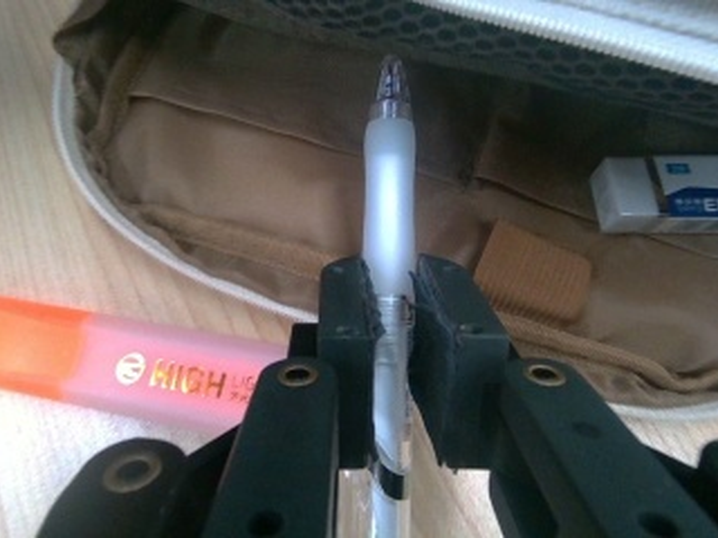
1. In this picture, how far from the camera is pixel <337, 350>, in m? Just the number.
0.070
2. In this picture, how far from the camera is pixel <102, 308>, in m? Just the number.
0.139
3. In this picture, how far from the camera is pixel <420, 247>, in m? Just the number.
0.132
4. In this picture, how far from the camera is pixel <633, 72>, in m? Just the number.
0.093
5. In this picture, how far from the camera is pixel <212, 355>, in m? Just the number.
0.119
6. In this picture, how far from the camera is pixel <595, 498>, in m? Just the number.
0.047
